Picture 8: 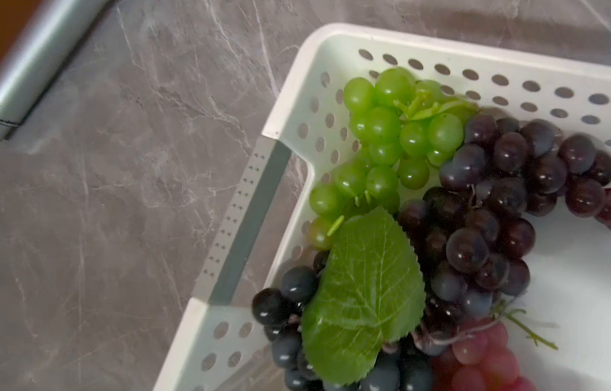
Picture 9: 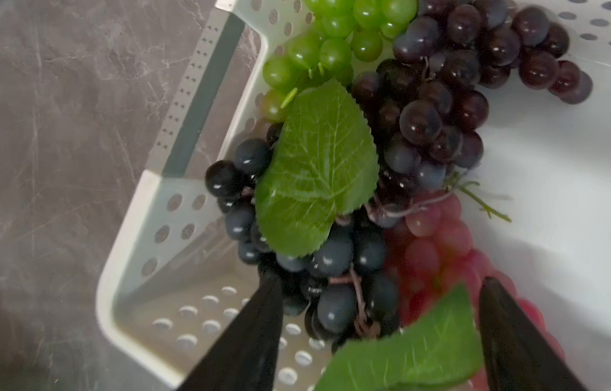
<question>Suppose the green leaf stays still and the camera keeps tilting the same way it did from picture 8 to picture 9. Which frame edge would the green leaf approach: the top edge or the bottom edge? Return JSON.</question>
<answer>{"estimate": "the top edge"}</answer>
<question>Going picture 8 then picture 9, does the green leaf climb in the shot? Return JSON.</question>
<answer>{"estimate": "yes"}</answer>
